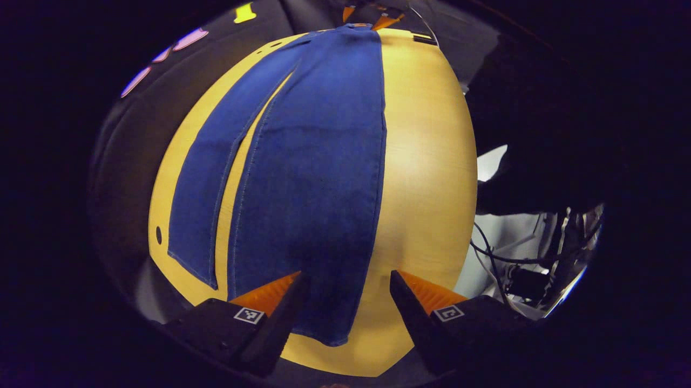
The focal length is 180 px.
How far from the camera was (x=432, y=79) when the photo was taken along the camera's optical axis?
195 mm

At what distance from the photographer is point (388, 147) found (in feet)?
0.584

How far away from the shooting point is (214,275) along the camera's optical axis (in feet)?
0.559

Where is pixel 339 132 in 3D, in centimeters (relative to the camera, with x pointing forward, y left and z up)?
(18.7, 0.6, 8.7)

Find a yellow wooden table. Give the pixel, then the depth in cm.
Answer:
(426, 161), 17.0 cm

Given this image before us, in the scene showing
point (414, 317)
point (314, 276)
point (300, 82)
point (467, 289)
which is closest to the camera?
point (414, 317)

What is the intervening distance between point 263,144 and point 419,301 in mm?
246

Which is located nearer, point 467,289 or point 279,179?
point 279,179

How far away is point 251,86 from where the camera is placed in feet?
0.773

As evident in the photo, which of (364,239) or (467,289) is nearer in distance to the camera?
(364,239)

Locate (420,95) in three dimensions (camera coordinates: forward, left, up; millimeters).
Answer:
(189, -108, 168)

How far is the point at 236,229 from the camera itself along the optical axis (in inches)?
7.03

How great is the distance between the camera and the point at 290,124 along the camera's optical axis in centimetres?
19.7

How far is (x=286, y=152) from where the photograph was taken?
0.622ft

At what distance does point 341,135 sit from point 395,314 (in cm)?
23.8

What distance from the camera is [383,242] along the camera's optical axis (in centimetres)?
16.0

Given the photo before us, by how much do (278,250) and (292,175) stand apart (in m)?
0.093

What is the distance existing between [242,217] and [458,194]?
0.248 metres
